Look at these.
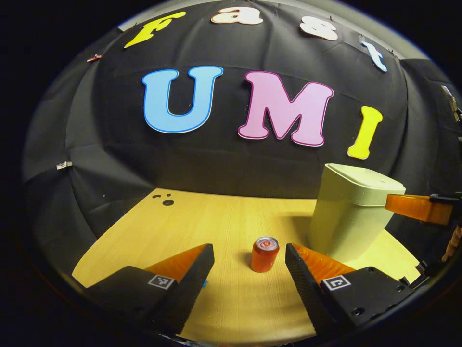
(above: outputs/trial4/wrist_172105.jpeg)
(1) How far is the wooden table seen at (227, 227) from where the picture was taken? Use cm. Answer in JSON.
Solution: {"value_cm": 51.3}
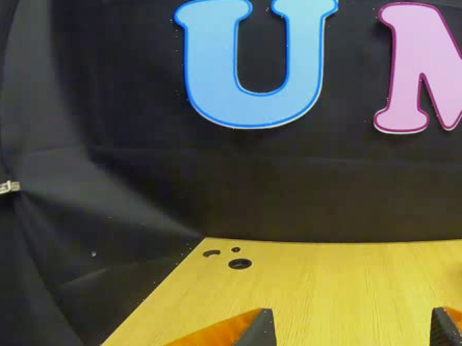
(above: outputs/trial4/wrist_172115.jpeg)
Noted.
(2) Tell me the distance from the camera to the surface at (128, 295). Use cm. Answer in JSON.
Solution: {"value_cm": 83.9}
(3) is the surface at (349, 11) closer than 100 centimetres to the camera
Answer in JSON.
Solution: {"value": true}
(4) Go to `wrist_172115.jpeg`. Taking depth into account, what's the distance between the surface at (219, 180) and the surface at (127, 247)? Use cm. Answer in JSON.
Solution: {"value_cm": 35.1}
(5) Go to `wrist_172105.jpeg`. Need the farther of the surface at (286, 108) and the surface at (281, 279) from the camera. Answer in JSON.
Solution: {"value": "surface at (286, 108)"}
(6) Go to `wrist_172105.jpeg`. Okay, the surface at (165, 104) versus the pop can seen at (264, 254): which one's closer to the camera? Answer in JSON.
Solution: {"value": "pop can seen at (264, 254)"}
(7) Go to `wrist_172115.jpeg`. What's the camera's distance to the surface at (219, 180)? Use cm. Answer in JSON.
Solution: {"value_cm": 78.8}
